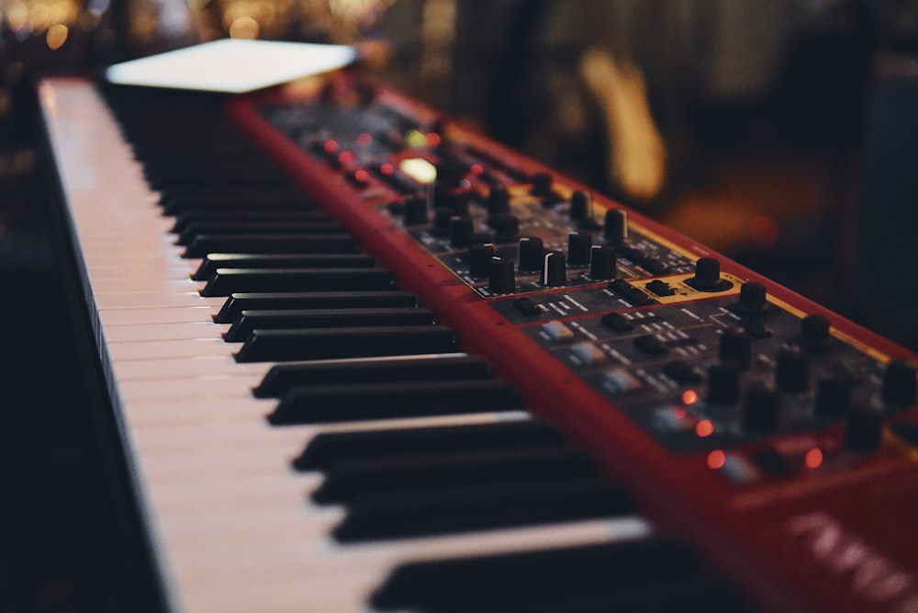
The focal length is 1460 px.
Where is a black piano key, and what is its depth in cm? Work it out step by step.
Location: (481, 508)
Opposite edges: (332, 530), (627, 494)
Apparent size = sqrt((627 - 332)^2 + (530 - 494)^2) = 297 px
Real size ≈ 8.8 cm
Depth = focal length * real size / apparent size = 1460 * 8.8 / 297 = 43.3 cm
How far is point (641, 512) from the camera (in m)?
0.438
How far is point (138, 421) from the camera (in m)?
0.468
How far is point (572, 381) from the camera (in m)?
0.469
